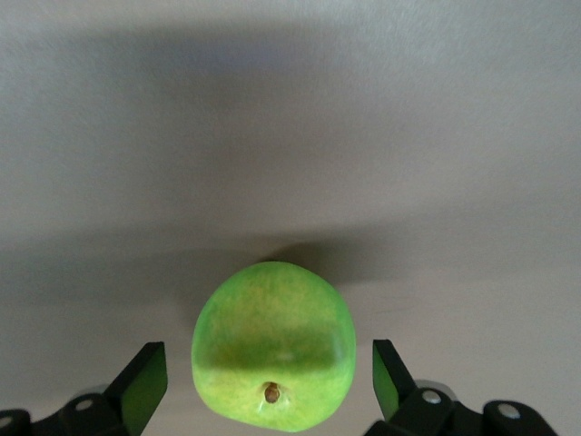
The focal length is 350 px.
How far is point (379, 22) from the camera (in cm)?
14.4
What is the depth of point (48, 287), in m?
0.205
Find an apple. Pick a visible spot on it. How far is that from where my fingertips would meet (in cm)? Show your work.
Where the fingertips would meet: pixel (269, 347), depth ≈ 16.4 cm
Apple: pixel (273, 345), depth ≈ 14.5 cm
Ahead = object depth - fingertip depth = 14.5 - 16.4 = -1.9 cm
Right of the fingertips ≈ 0.3 cm
Down from the fingertips ≈ -0.8 cm
Total distance = √(ahead² + right² + down²) = √((-1.9)² + 0.3² + (-0.8)²) = 2.1 cm
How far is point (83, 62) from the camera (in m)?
0.151
